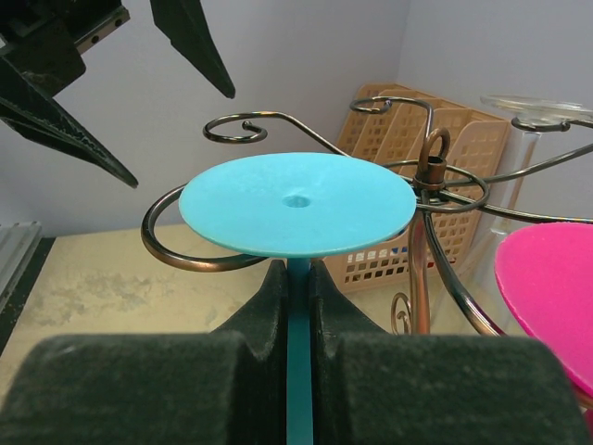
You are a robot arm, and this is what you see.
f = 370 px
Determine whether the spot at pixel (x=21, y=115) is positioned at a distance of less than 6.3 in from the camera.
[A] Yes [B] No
B
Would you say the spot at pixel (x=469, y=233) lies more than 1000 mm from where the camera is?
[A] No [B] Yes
A
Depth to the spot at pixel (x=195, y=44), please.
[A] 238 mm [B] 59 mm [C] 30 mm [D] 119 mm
A
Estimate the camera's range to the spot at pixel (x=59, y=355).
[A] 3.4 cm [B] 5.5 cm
A
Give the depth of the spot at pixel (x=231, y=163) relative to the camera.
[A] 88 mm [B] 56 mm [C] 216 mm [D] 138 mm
D
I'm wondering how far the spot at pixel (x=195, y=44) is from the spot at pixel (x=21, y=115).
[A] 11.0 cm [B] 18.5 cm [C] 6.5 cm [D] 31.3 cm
A
